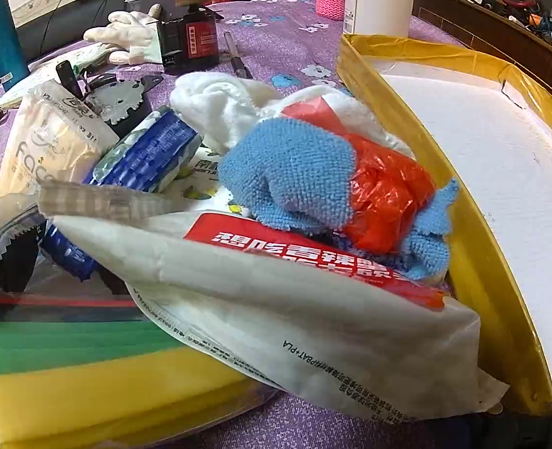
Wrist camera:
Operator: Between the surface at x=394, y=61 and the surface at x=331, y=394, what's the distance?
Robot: The straight-line distance between the surface at x=394, y=61 and the surface at x=331, y=394 is 29.4 centimetres.
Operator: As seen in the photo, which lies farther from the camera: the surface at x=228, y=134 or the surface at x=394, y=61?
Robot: Given the surface at x=228, y=134 and the surface at x=394, y=61, the farther one from the lens is the surface at x=394, y=61.
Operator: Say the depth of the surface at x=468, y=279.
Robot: From the lens, the surface at x=468, y=279 is about 10.9 centimetres away.
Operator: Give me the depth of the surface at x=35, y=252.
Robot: The depth of the surface at x=35, y=252 is 8.8 centimetres.
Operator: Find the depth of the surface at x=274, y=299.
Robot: The camera's distance to the surface at x=274, y=299 comes out to 6.4 centimetres.
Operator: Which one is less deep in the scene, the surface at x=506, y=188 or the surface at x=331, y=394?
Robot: Between the surface at x=331, y=394 and the surface at x=506, y=188, the nearer to the camera turns out to be the surface at x=331, y=394.
